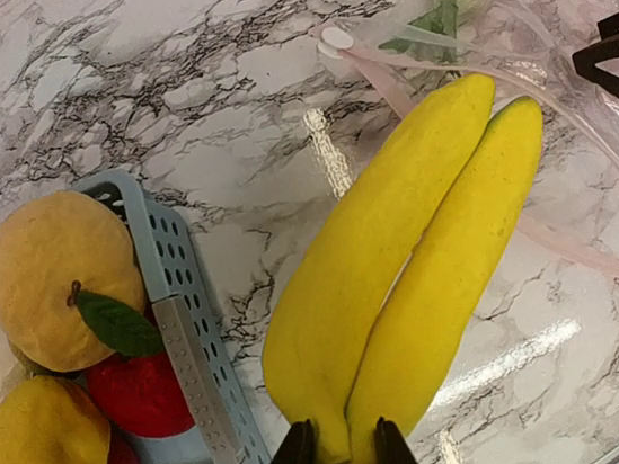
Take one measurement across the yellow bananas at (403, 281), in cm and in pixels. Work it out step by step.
Actual span ≈ 6.0 cm
Opposite edges: (317, 238), (469, 314)
Apparent span = √((469 - 317)² + (314 - 238)²) = 170 px
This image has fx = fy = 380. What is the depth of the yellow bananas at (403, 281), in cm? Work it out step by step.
Depth = focal length · actual span / apparent span = 380 · 6.0 / 170 = 13.4 cm
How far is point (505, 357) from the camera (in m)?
0.223
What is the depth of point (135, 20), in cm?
24.8
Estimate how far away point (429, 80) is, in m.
0.239
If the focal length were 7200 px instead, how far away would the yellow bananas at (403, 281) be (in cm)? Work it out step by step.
Depth = focal length · actual span / apparent span = 7200 · 6.0 / 170 = 254.1 cm
